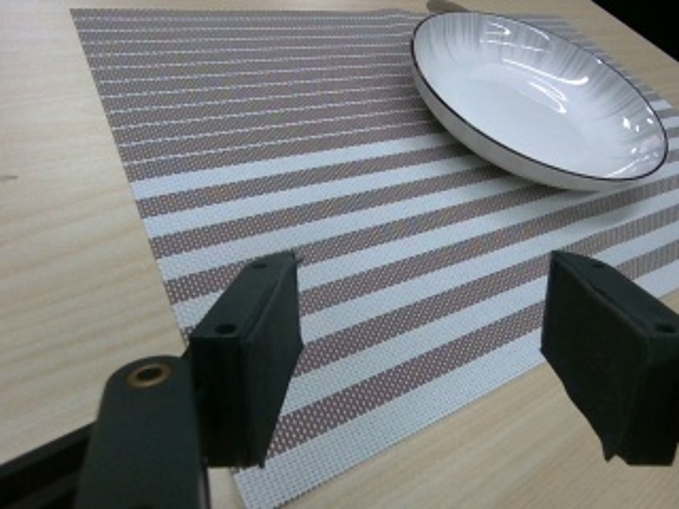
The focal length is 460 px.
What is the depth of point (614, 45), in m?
0.483
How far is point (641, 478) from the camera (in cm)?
18.5
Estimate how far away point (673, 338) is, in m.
0.068
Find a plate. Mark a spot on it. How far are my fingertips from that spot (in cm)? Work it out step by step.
Where the fingertips would meet: at (427, 285), depth ≈ 11.4 cm
Plate: at (527, 98), depth ≈ 34.6 cm
Forward = object depth - fingertip depth = 34.6 - 11.4 = 23.2 cm
Right of the fingertips ≈ 9.5 cm
Down from the fingertips ≈ -12.5 cm
Distance = sqrt(forward^2 + right^2 + down^2) = sqrt(23.2^2 + 9.5^2 + (-12.5)^2) = 28.0 cm
